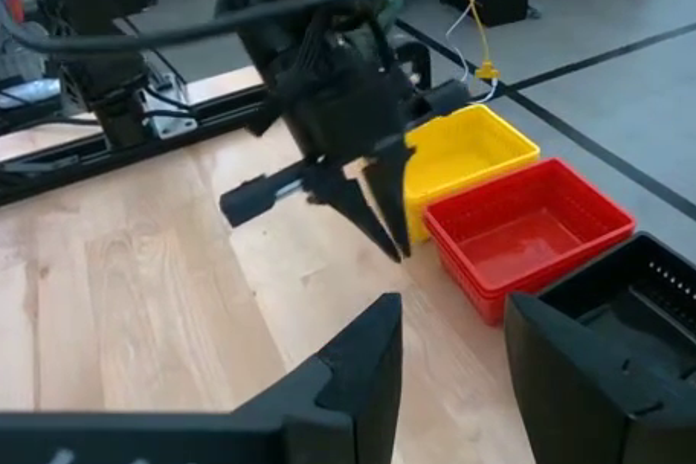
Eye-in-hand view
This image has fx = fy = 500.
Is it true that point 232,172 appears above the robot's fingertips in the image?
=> Yes.
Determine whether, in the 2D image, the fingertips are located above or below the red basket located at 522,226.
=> Below.
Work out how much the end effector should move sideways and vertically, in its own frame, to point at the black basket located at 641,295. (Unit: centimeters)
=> Right 19.4 cm, then down 14.9 cm.
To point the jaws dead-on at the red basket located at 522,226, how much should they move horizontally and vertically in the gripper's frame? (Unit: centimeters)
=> Right 10.8 cm, then down 11.9 cm.
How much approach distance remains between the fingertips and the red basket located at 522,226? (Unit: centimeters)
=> 37.6 cm.
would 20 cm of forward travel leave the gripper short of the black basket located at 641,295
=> Yes.
